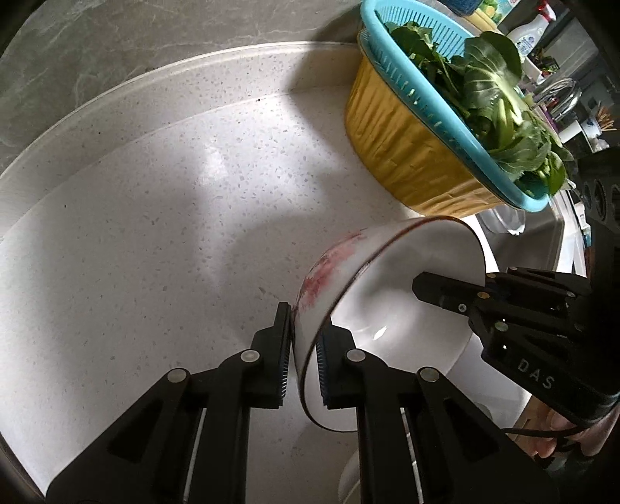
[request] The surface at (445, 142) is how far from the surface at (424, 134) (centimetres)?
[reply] 2.9 centimetres.
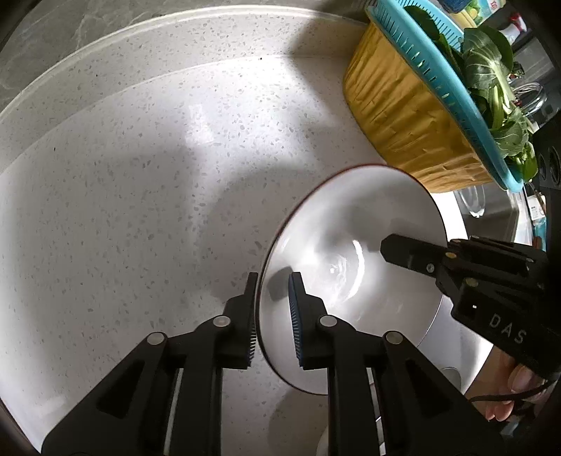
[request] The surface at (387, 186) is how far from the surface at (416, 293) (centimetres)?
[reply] 8.5 centimetres.
